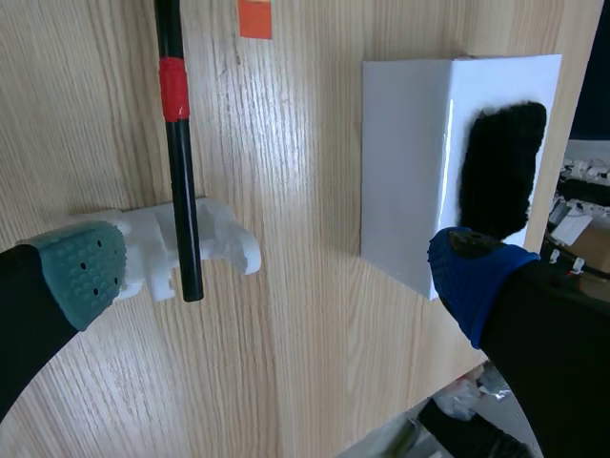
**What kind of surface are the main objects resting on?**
They are resting on a light surface with a wood-grain look.

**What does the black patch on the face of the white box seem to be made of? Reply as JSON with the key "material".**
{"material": "fuzzy fabric or faux fur"}

**How far into the scene is the spot at (510, 216), counting from the camera?**
Somewhere near 25.5 centimetres.

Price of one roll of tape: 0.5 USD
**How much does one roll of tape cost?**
0.5 USD

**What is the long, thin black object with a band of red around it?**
A black rod with red tape

**What's the straight distance from the rod @ (177, 161) over to the spot at (418, 413)?**
It comes to 166.6 centimetres.

